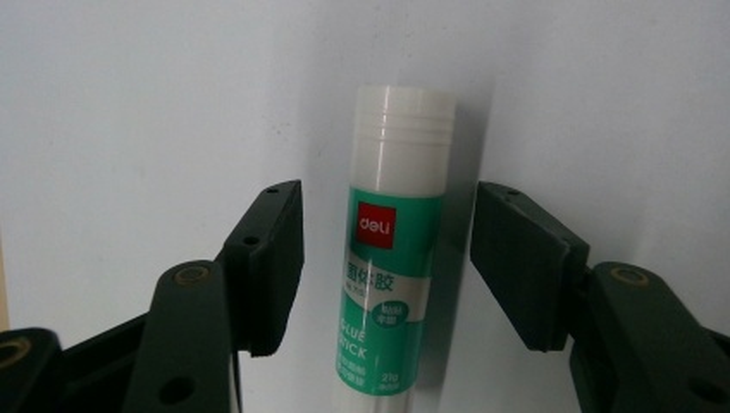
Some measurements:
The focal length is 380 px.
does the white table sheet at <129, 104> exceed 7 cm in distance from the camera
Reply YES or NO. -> YES
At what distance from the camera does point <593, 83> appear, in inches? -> 3.6 in
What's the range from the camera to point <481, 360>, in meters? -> 0.114 m
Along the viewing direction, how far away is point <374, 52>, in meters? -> 0.113 m
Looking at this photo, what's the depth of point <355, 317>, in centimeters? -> 10.2 cm
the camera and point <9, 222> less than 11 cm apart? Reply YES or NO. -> NO
